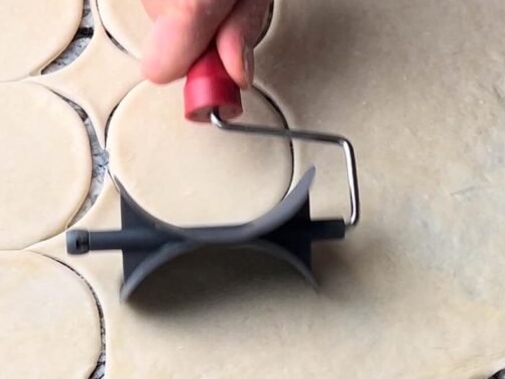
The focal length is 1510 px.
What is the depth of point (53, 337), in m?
0.642
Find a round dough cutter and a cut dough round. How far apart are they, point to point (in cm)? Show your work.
Round dough cutter: pixel (254, 233), depth ~ 62.2 cm
Cut dough round: pixel (2, 336), depth ~ 64.1 cm
Gap in the image plane ~ 11.5 cm
Depth gap = 64.1 - 62.2 = 1.9 cm
Distance = sqrt(gap in the image plane**2 + depth gap**2) = sqrt(11.5**2 + 1.9**2) = 11.7 cm
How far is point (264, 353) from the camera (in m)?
0.644
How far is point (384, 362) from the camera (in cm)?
64.1
